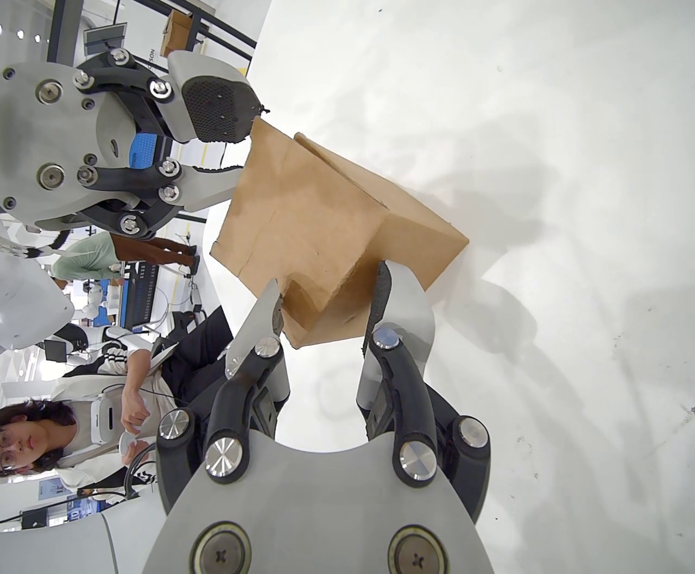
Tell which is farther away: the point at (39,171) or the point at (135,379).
The point at (135,379).

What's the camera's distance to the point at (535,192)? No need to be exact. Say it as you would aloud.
Twelve centimetres.

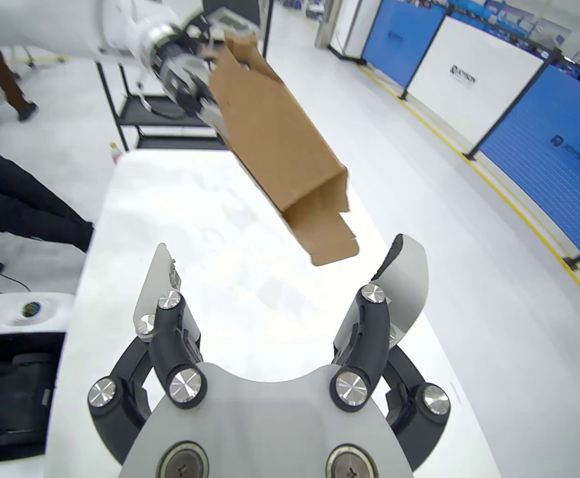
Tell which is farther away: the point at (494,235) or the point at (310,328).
The point at (494,235).

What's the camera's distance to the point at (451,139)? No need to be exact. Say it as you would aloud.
Two hundred forty-three centimetres.

